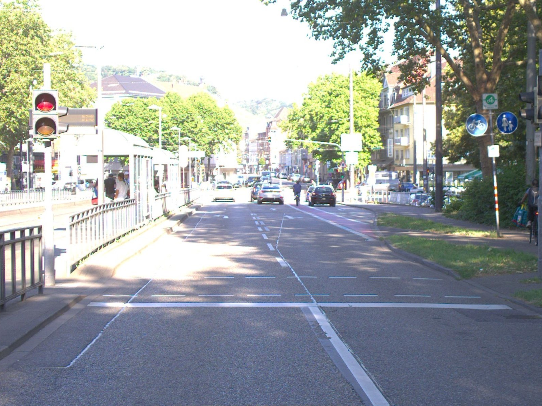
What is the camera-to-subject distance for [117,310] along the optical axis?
14993 mm

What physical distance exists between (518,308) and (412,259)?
32.0 feet

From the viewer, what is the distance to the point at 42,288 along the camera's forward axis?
15.8m

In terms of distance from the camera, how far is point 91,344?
11.7m

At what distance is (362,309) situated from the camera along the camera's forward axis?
15.3 metres

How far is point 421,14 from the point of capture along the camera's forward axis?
41714mm

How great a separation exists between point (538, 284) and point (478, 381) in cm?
909

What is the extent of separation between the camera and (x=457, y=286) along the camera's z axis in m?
18.9

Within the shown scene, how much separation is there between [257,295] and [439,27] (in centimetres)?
3576

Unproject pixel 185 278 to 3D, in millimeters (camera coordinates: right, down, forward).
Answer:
(-1477, 1288, 19965)

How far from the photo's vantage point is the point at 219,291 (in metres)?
17.7

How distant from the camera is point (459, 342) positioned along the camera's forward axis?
12003 millimetres

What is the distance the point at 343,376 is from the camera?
9.80 meters

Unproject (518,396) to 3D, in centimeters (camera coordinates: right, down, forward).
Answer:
(189, 147, 889)

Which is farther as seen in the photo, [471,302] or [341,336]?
[471,302]

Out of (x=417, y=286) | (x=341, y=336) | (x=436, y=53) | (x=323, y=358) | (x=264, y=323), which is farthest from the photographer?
(x=436, y=53)

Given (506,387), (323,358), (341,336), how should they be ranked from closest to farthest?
1. (506,387)
2. (323,358)
3. (341,336)

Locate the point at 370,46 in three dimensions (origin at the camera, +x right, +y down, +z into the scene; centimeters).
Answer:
(440, -691, 5142)

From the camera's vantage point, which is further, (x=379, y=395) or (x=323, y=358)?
(x=323, y=358)

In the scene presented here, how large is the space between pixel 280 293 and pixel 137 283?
9.59 feet

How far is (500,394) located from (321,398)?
142cm

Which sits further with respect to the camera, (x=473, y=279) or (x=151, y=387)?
(x=473, y=279)

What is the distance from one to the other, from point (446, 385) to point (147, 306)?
6844 millimetres
